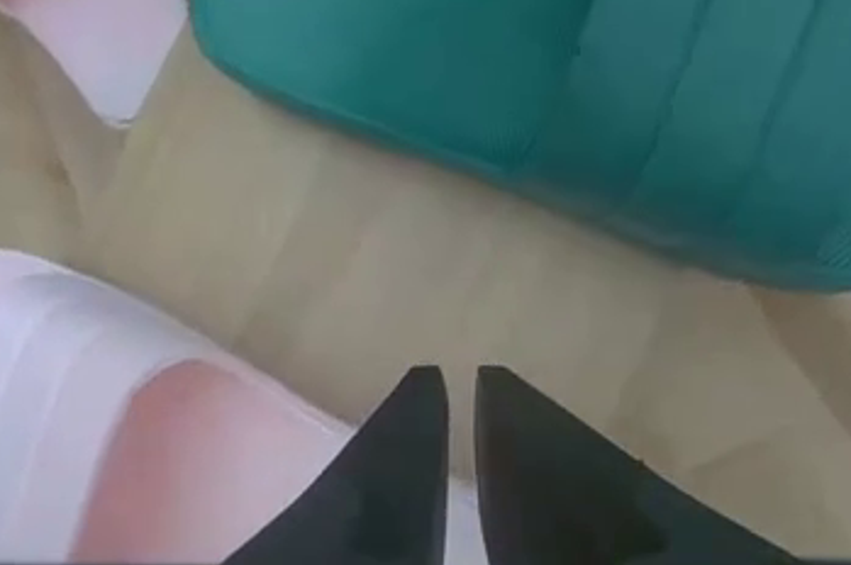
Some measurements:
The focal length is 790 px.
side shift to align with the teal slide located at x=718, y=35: right 2.6 inches
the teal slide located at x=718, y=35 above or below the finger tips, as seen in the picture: above
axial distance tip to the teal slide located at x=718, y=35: 3.7 inches
